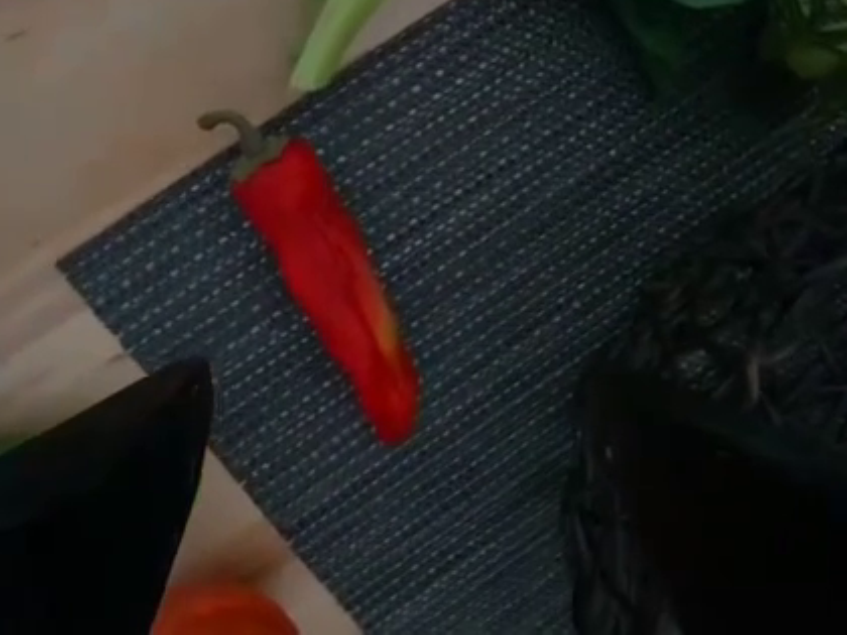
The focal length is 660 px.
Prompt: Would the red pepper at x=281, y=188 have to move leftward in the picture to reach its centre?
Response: no

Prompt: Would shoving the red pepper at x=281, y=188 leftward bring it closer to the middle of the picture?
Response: no

